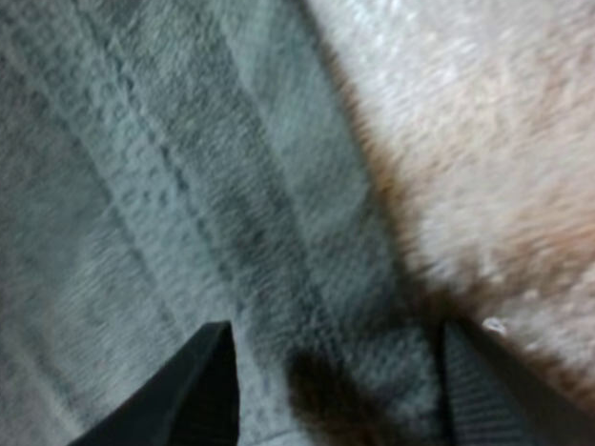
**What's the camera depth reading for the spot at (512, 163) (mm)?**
106

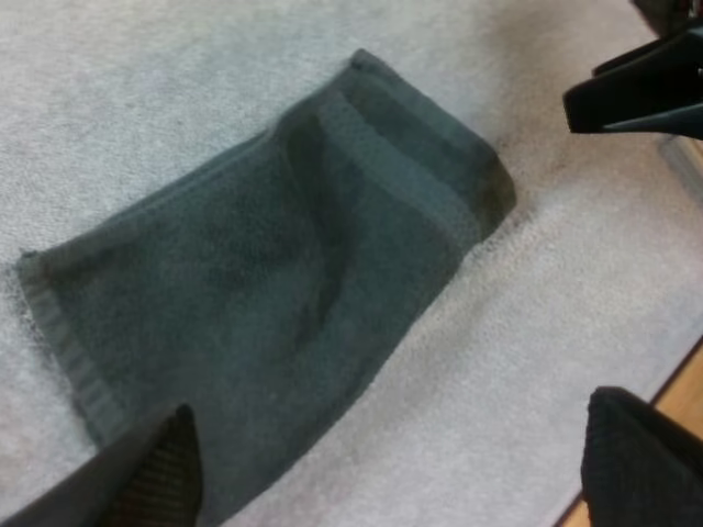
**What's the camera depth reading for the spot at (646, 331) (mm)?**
449

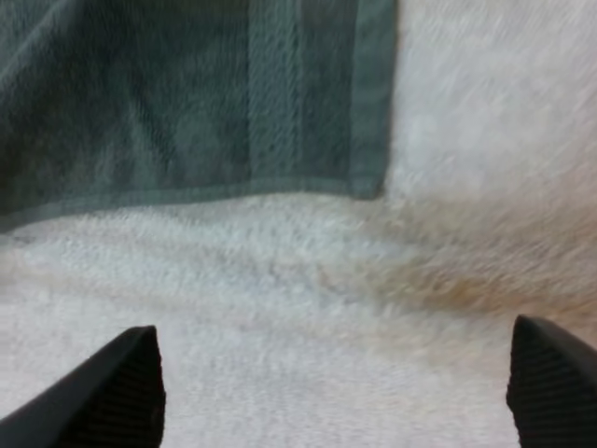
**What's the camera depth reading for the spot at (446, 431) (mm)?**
257

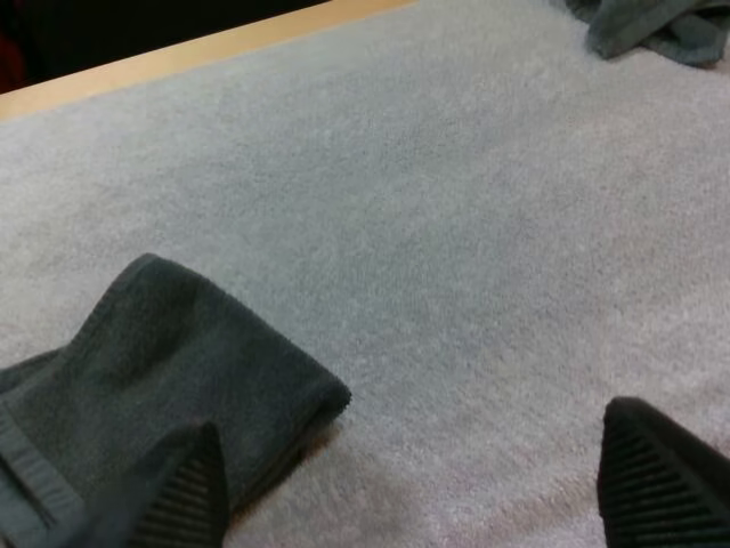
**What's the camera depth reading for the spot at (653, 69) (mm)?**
537

